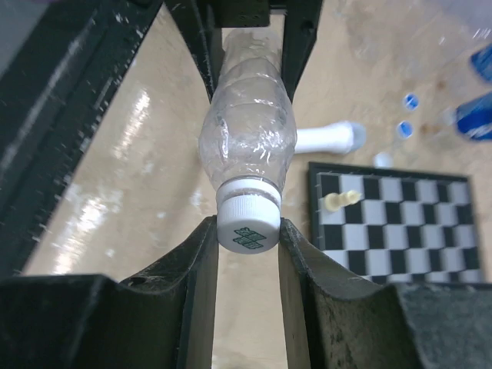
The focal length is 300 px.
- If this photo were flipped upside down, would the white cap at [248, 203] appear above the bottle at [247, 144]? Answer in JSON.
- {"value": "yes"}
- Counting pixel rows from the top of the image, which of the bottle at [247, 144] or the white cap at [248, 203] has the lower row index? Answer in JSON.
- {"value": "the bottle"}
